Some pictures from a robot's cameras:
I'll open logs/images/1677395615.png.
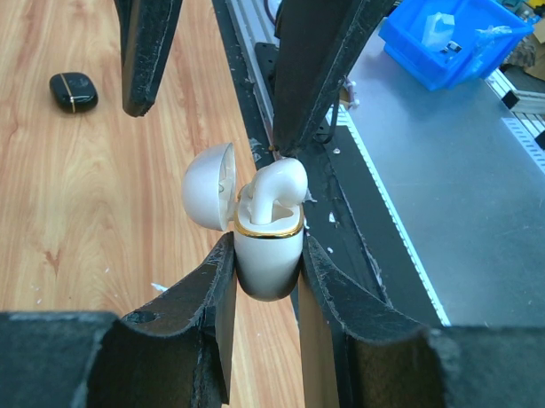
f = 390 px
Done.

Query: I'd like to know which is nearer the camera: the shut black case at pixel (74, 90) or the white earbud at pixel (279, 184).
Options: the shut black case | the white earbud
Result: the white earbud
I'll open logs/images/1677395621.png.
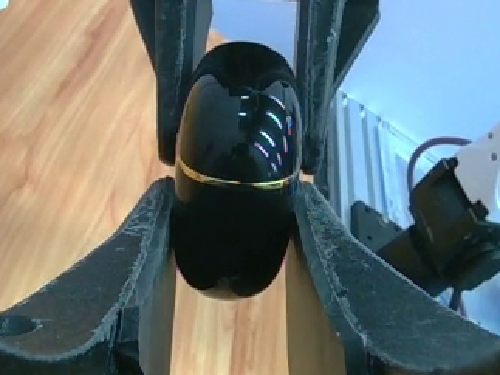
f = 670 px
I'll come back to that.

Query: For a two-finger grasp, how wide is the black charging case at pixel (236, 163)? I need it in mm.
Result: 21 mm
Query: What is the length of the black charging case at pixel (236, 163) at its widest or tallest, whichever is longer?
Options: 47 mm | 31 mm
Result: 47 mm
